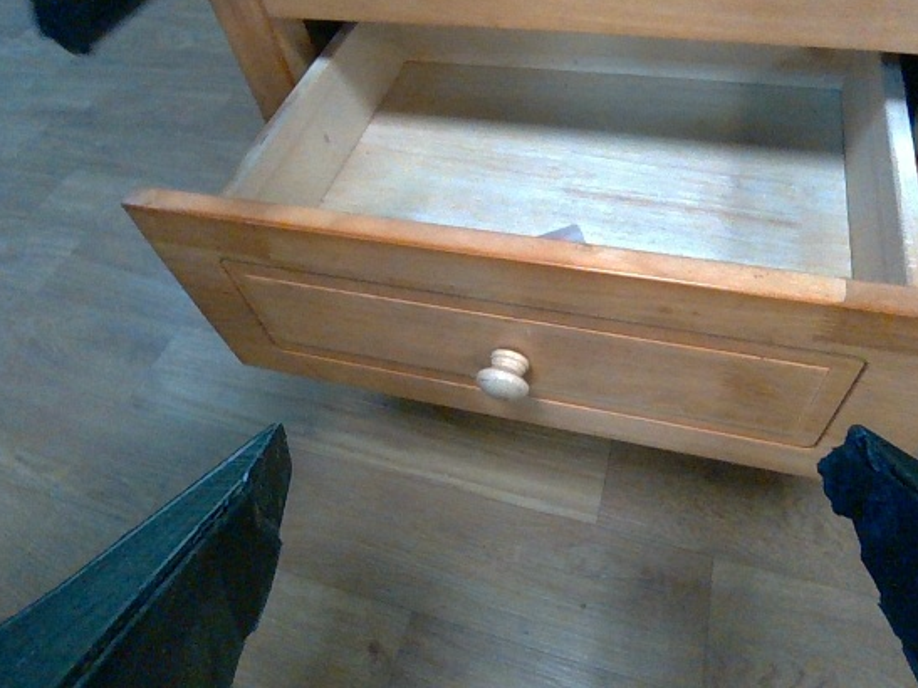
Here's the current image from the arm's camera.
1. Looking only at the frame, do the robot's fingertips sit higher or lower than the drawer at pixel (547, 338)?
Lower.
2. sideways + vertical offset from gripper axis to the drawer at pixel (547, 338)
Right by 0.014 m, down by 0.098 m.
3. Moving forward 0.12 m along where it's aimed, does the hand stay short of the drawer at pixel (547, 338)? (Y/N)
Y.
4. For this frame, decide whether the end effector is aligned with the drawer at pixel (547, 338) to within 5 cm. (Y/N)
N.
